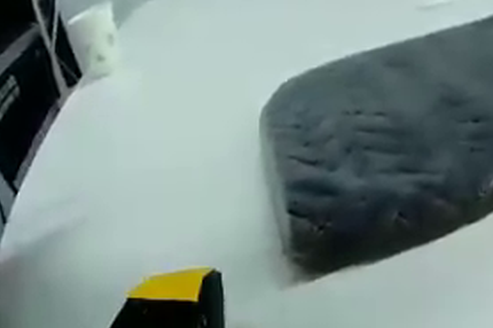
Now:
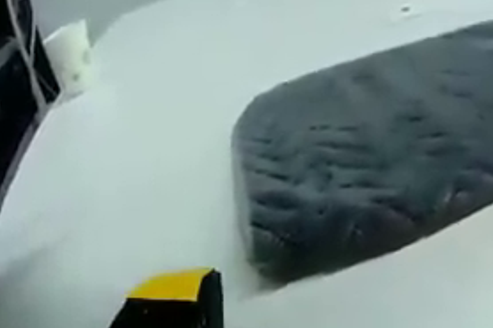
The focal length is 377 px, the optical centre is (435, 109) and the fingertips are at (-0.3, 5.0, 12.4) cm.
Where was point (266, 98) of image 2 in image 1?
[295, 83]
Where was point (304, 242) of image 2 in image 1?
[344, 229]
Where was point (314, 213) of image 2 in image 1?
[356, 200]
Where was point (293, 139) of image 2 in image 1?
[325, 124]
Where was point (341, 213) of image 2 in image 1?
[383, 200]
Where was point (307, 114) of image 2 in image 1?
[339, 99]
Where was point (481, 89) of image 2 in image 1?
out of view
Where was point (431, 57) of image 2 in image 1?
[465, 44]
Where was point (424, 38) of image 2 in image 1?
[456, 25]
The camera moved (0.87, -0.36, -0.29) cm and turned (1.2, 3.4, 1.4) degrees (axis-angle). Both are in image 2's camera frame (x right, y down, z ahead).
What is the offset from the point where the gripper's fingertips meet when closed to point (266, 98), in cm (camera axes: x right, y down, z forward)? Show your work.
Match in image 1: (295, 83)
Lens distortion: too large to triangulate
Estimated depth ≈ 25.3 cm
Right of the camera ≈ -12.2 cm
Down from the camera ≈ -0.8 cm
From the fingertips = (right, down, depth) - fingertips = (-12.2, -0.8, 25.3) - (-0.3, 5.0, 12.4) = (-11.9, -5.8, 12.9) cm
Is that point where the fingertips would close? no
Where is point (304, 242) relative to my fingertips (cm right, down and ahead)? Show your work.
Match in image 1: (344, 229)
Lens distortion: too large to triangulate
Estimated depth ≈ 14.5 cm
Right of the camera ≈ -5.5 cm
Down from the camera ≈ 5.6 cm
From the fingertips = (right, down, depth) - fingertips = (-5.5, 5.6, 14.5) - (-0.3, 5.0, 12.4) = (-5.2, 0.6, 2.1) cm
Is that point where the fingertips would close? no
